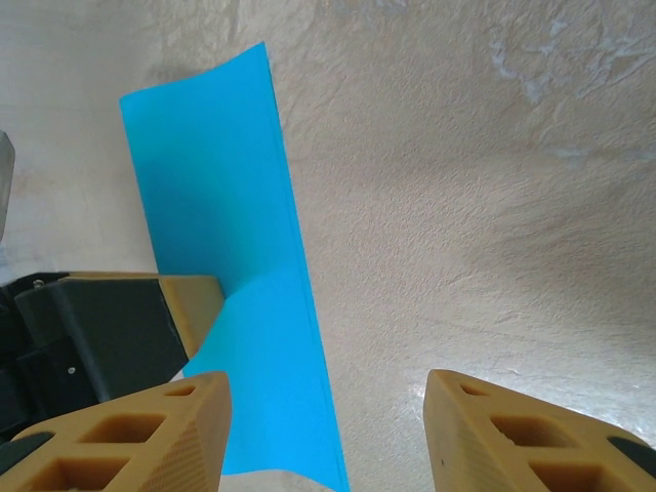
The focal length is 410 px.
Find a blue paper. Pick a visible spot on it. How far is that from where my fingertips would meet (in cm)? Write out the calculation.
Where the fingertips would meet: pixel (328, 389), depth ≈ 9.4 cm
Blue paper: pixel (203, 132), depth ≈ 19.0 cm
Forward = object depth - fingertip depth = 19.0 - 9.4 = 9.6 cm
Right of the fingertips ≈ -5.8 cm
Down from the fingertips ≈ -8.6 cm
Distance = sqrt(forward^2 + right^2 + down^2) = sqrt(9.6^2 + (-5.8)^2 + (-8.6)^2) = 14.1 cm
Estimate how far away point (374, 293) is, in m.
0.146
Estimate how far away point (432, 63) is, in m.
0.114
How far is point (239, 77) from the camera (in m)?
0.167
